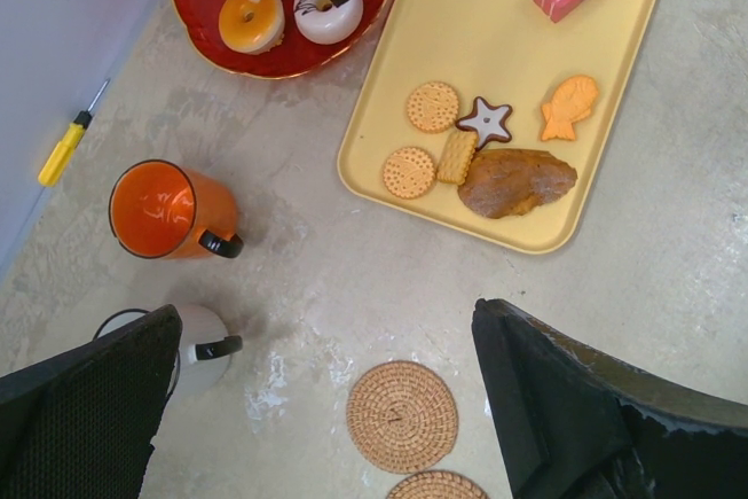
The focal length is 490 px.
Q1. If the camera swivels sideways, in which direction, right or left, does the orange mug get centred before it is lost?
A1. Left.

Q2. If the white iced donut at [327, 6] and the orange mug swapped places, which one would move rightward in the picture, the white iced donut or the orange mug?
A2. The orange mug.

